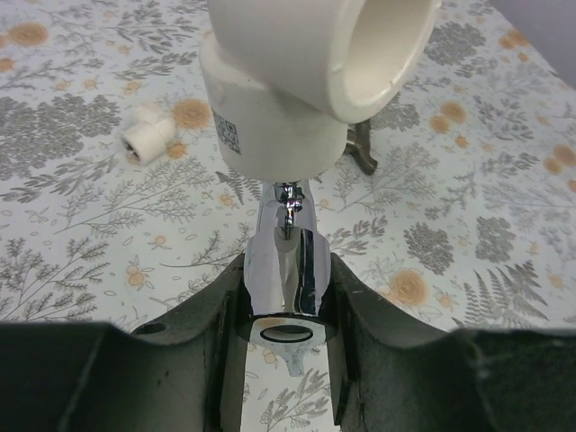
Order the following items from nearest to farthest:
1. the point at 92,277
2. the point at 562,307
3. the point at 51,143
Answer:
the point at 92,277
the point at 51,143
the point at 562,307

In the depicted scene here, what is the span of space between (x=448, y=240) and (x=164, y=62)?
16.20 inches

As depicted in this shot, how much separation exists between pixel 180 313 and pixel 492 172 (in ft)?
1.621

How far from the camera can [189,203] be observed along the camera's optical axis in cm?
36.5

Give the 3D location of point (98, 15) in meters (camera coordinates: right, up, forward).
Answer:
(-0.255, 0.263, 0.455)

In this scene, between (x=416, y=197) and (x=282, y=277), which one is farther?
(x=416, y=197)

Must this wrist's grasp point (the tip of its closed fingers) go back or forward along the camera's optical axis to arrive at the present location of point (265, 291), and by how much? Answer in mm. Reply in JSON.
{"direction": "back", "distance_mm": 45}

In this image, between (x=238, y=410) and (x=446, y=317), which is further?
(x=446, y=317)

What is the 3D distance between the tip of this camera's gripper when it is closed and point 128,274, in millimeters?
231

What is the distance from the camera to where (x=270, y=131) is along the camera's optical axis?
87 mm

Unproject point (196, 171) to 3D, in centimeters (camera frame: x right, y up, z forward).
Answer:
(-10.5, 5.0, 38.3)

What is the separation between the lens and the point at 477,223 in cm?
42.8

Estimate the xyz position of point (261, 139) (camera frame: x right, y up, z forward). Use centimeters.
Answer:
(-0.8, 2.0, 9.0)

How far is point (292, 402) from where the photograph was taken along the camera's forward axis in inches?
11.90

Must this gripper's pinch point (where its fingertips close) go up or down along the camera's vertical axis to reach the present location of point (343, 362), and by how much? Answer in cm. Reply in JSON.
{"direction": "down", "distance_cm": 2.1}

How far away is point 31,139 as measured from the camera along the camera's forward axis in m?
0.361

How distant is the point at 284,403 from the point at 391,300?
0.475ft

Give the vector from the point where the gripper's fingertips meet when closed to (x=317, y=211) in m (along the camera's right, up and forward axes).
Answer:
(0.028, 0.026, 0.242)

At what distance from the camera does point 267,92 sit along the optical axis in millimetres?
76

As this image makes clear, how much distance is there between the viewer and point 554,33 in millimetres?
642

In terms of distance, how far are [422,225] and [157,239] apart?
29.1 centimetres

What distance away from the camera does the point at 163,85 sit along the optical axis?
42.6 cm

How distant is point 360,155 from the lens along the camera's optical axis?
16.48 inches

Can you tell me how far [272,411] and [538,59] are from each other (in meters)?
0.711

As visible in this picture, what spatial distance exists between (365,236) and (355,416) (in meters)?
0.316

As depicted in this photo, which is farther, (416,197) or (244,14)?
(416,197)

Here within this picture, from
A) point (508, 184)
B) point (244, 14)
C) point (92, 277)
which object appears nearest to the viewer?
point (244, 14)
